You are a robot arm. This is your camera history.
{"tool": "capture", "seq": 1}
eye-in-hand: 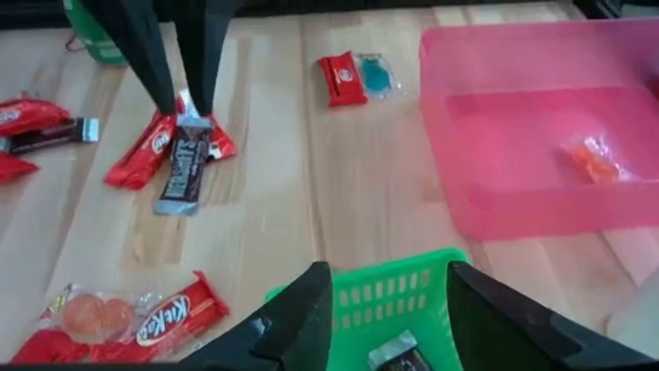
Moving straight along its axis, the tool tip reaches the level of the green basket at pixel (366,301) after 102 mm.
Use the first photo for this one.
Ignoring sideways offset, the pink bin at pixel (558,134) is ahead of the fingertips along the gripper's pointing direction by 268 mm.
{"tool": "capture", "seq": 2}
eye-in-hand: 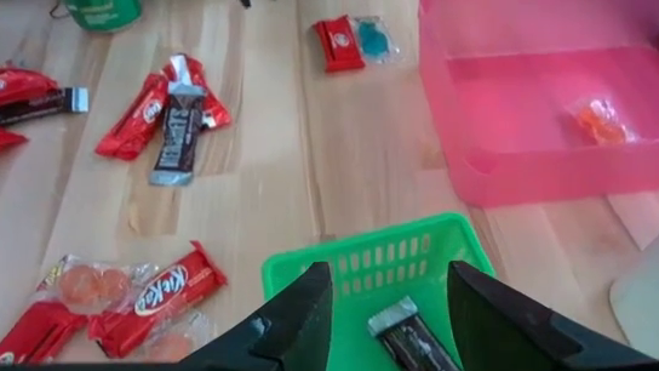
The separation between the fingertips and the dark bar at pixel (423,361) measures 128 mm.
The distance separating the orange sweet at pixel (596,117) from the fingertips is 292 mm.
